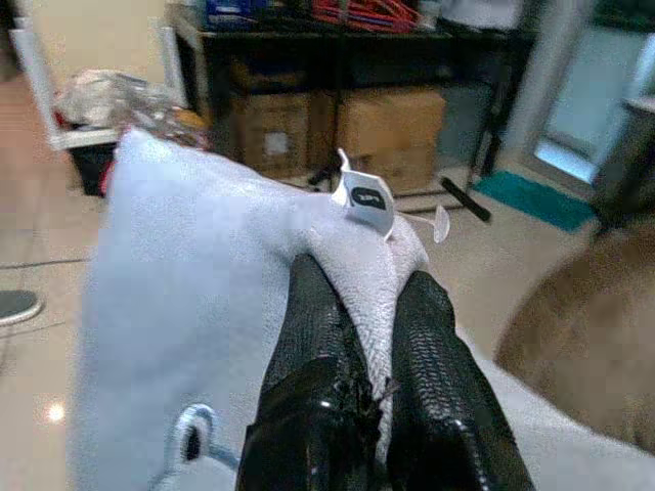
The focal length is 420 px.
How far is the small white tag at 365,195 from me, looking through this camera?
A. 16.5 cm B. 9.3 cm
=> B
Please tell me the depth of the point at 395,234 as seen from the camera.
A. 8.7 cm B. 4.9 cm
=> A
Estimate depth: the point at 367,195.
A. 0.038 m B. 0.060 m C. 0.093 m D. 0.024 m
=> C
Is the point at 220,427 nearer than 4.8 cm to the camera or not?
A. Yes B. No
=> B
